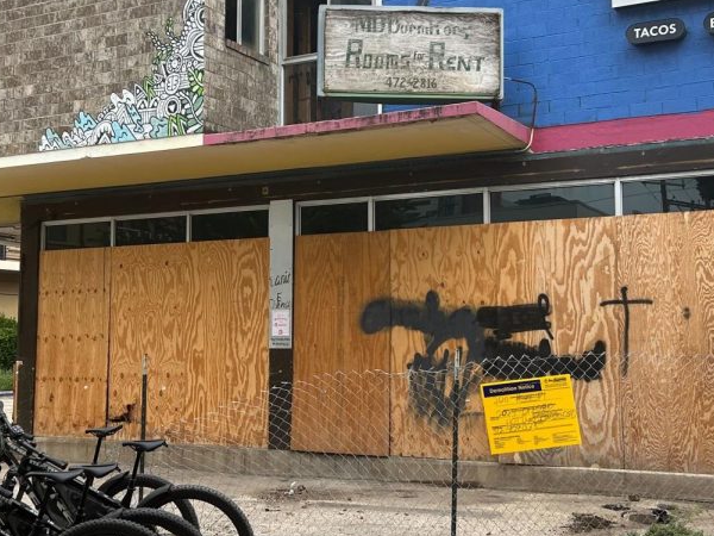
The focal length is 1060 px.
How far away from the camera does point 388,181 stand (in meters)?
12.8

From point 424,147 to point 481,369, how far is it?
2587 mm

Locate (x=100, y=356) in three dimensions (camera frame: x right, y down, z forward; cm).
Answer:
(-359, 124, 1471)

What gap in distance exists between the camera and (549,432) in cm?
736

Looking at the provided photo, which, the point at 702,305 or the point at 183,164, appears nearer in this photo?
the point at 702,305

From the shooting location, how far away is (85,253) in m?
15.0

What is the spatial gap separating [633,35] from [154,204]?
6639 millimetres

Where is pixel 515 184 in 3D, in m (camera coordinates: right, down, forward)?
(1.79, -0.95, 12.11)

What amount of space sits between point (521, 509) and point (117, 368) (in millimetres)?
6572

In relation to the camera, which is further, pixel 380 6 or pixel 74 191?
pixel 74 191

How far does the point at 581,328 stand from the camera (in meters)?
11.5

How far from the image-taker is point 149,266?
47.0 feet

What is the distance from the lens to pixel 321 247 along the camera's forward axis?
13.1 m

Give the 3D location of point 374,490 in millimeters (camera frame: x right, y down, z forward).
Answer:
(178, 2385, 11518)

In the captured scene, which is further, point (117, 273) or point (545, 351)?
point (117, 273)

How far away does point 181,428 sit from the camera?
13.9 metres

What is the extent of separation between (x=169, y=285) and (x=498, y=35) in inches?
214

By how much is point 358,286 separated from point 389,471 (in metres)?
2.20

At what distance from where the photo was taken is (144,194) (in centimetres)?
1445

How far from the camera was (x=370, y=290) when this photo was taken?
41.9 feet

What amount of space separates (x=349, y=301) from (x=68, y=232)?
483 cm
